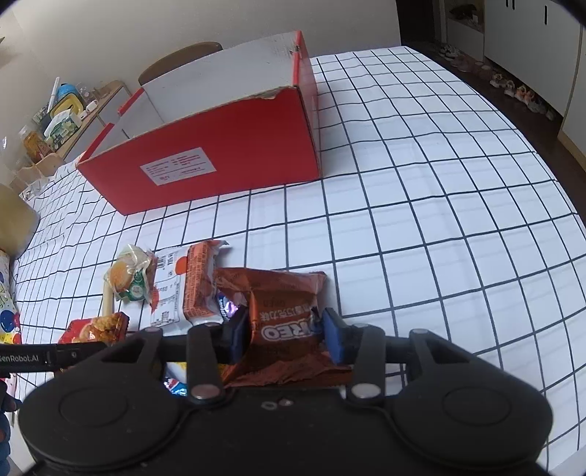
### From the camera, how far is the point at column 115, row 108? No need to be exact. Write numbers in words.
Eight hundred eighty millimetres

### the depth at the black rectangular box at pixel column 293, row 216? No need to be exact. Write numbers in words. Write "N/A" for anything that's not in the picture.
N/A

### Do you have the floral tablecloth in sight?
No

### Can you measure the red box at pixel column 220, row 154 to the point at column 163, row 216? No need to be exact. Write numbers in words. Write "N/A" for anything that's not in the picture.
One hundred twenty millimetres

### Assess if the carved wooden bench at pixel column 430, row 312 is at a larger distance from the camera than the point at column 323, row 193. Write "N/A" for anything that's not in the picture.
N/A

